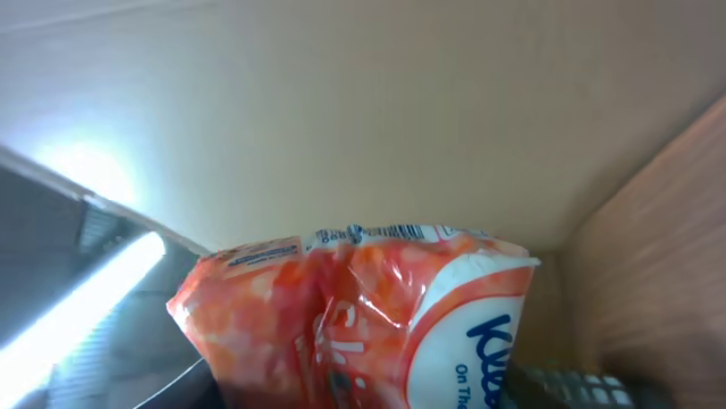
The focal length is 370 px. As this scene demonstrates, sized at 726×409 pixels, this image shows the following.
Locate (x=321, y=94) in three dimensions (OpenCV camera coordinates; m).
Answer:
(-0.035, -0.101, 0.342)

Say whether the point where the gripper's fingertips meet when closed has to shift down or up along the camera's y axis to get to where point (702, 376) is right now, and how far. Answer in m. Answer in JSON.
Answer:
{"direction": "down", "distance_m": 0.145}

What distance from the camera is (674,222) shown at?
40.3cm

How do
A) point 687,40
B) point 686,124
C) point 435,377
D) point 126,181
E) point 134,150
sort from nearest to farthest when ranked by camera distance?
point 435,377 < point 687,40 < point 686,124 < point 134,150 < point 126,181

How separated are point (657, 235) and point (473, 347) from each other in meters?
0.502

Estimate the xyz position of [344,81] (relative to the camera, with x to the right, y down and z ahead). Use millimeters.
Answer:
(-14, -108, 326)

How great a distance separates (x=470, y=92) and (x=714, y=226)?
26.5cm

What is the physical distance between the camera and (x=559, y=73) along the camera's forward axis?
0.314 m

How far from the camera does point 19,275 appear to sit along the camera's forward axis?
5.363ft

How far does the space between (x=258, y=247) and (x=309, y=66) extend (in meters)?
0.263

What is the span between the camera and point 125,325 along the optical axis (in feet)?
6.523

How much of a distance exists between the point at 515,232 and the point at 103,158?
2.255ft

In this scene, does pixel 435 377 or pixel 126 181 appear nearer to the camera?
pixel 435 377

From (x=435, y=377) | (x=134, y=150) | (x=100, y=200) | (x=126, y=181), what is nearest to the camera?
(x=435, y=377)

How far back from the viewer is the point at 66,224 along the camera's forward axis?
6.212 feet

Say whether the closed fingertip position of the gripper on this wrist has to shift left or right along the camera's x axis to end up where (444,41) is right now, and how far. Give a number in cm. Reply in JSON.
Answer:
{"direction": "right", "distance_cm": 6.5}

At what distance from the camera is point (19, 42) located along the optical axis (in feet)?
0.943

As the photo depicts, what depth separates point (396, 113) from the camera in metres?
0.368

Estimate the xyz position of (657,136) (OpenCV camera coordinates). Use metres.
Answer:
(0.331, -0.074, 0.405)

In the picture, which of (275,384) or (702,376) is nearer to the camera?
(275,384)

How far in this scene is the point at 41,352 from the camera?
149.1 centimetres

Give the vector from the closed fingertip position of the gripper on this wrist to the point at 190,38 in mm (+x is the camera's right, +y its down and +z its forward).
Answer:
(-130, -162, 186)

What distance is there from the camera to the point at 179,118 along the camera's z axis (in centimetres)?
37.8

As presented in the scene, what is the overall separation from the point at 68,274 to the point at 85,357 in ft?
1.377

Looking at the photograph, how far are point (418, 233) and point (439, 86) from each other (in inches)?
11.21

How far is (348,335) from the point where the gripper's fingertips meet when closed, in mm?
26

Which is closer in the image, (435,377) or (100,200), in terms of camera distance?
(435,377)
